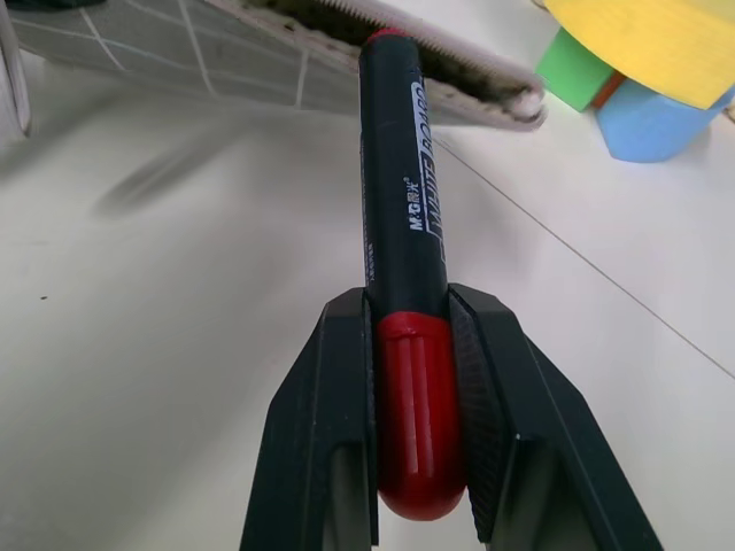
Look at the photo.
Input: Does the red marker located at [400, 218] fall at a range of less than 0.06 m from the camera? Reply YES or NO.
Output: NO.
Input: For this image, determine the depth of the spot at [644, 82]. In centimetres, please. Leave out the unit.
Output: 29.1
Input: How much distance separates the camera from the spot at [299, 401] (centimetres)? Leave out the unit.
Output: 6.3
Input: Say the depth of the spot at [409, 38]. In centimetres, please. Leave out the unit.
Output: 12.4
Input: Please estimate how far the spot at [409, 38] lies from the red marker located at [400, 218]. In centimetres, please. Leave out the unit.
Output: 6.1
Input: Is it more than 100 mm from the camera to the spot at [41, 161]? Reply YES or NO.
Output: YES.
